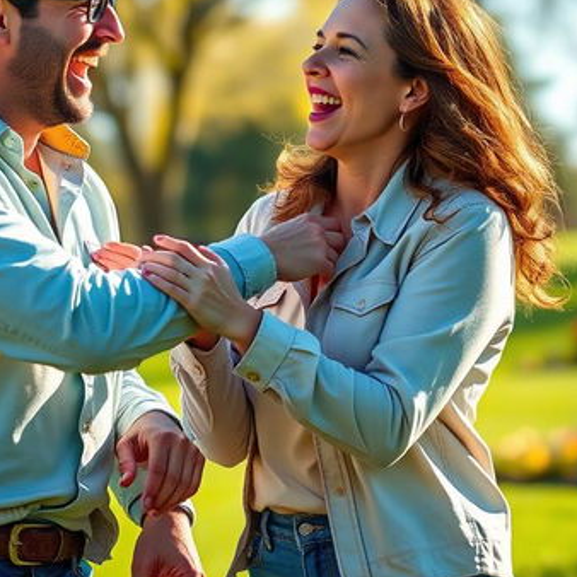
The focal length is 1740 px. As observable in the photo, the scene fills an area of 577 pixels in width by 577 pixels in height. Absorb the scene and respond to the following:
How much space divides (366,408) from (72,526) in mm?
681

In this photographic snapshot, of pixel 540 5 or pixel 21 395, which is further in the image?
pixel 540 5

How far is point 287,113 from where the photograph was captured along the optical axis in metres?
42.0

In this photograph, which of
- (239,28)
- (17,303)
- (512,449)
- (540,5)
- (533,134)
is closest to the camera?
(17,303)

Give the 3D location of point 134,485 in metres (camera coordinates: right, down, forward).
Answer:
(-0.34, 0.44, 3.87)

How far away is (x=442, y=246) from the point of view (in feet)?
12.1

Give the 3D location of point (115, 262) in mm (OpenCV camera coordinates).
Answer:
(-386, -59, 3865)

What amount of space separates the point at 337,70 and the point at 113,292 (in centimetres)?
80

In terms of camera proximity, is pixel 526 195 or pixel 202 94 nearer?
pixel 526 195

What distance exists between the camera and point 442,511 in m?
3.68

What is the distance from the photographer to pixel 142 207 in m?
37.5

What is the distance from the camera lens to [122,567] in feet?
33.2

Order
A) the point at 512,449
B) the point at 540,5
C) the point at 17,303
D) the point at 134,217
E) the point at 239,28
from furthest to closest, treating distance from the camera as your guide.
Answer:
the point at 134,217 → the point at 239,28 → the point at 540,5 → the point at 512,449 → the point at 17,303

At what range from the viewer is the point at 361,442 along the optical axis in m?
3.49

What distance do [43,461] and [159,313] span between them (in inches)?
15.6

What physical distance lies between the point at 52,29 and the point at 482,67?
3.31 feet

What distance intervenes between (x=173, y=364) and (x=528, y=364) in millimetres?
22077

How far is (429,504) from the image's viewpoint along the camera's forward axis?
12.1ft

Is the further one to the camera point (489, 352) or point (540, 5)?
point (540, 5)

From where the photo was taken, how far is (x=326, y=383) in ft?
11.4

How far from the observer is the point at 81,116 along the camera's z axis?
379 centimetres

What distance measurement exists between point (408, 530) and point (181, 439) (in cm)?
52

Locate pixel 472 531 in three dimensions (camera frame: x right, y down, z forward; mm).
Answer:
(385, 511, 3681)
